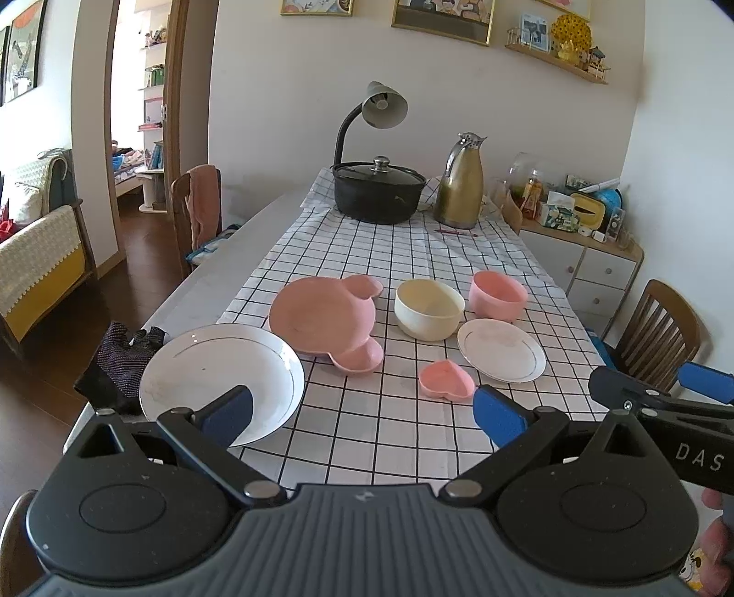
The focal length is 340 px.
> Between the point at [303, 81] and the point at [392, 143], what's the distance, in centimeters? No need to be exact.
My estimate is 45 cm.
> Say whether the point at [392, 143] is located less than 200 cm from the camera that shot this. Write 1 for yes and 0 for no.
1
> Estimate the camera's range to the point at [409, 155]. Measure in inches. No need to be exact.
That's 51 in.
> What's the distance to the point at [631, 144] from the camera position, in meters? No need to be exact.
It's 1.07 m away.
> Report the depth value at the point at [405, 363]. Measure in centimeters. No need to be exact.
About 49 cm from the camera.
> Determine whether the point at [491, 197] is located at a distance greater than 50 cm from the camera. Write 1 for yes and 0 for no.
1
